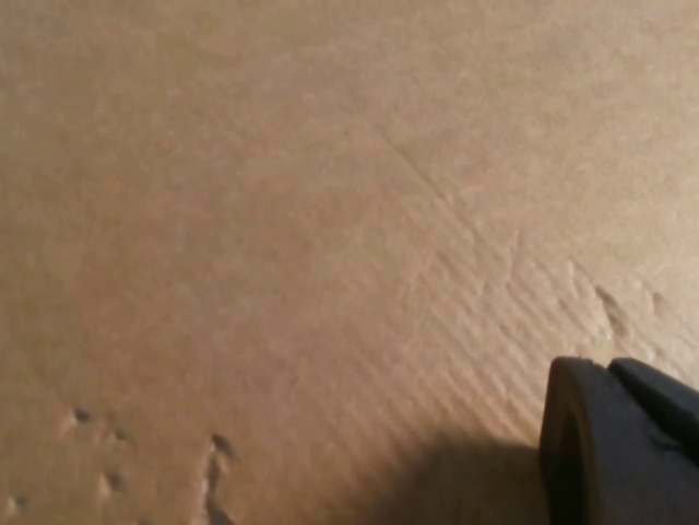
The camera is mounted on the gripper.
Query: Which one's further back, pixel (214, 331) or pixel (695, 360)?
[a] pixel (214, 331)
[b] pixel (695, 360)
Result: [b] pixel (695, 360)
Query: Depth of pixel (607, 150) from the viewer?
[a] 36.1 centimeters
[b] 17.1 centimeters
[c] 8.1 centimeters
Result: [b] 17.1 centimeters
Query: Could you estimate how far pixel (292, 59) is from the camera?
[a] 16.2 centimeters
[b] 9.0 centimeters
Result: [a] 16.2 centimeters
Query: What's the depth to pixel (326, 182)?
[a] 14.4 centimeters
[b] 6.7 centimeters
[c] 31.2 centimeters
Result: [a] 14.4 centimeters
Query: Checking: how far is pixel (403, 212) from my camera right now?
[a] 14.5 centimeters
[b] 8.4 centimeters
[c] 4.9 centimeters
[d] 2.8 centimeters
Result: [a] 14.5 centimeters
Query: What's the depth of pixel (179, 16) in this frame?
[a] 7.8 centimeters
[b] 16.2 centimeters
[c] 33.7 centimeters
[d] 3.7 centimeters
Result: [b] 16.2 centimeters
